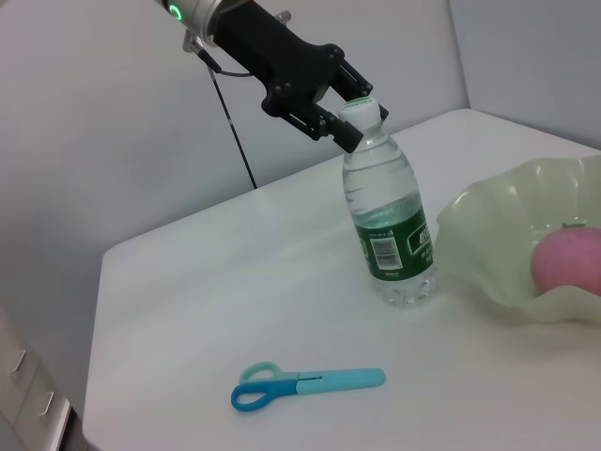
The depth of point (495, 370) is 41 cm.
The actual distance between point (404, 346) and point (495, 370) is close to 8 cm.
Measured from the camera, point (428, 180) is 71 cm away.
